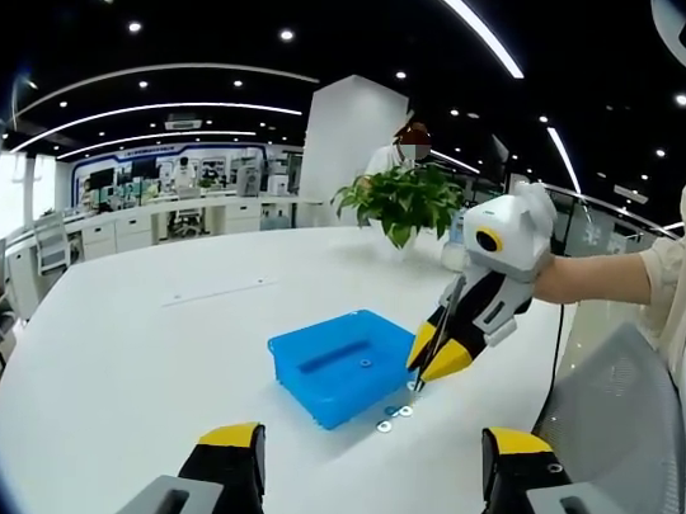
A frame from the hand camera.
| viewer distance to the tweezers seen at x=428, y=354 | 21.7 cm |
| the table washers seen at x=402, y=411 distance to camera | 26.1 cm |
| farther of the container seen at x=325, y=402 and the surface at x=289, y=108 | the surface at x=289, y=108 |
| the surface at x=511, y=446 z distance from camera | 6.6 cm |
